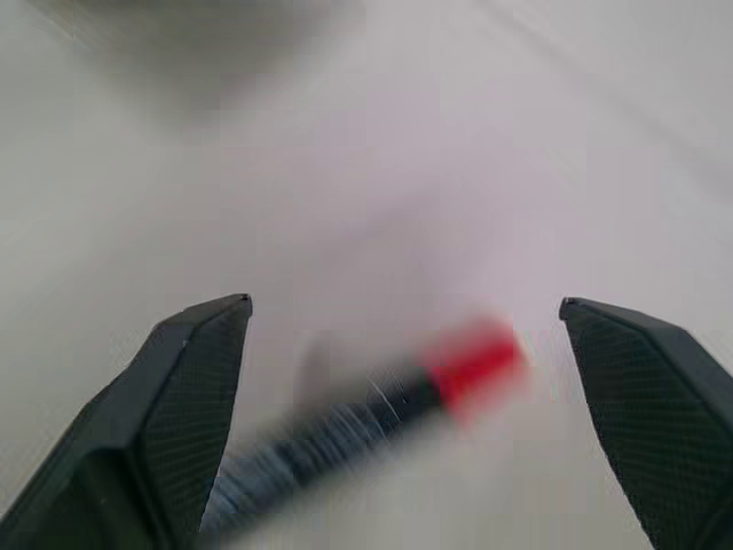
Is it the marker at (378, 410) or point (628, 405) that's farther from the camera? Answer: Of the marker at (378, 410) and point (628, 405), the more distant from the viewpoint is the marker at (378, 410).
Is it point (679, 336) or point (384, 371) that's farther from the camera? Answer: Of point (679, 336) and point (384, 371), the more distant from the viewpoint is point (384, 371).
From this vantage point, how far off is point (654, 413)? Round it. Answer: The distance from the camera to point (654, 413) is 0.07 m.
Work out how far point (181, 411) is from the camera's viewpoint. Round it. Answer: Measured from the camera, point (181, 411) is 0.07 m away.
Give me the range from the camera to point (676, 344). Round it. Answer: Seen from the camera, point (676, 344) lies at a depth of 0.07 m.
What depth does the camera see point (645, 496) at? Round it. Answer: Point (645, 496) appears at a camera distance of 0.07 m.
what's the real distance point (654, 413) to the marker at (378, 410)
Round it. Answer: The distance separating point (654, 413) and the marker at (378, 410) is roughly 0.07 m.
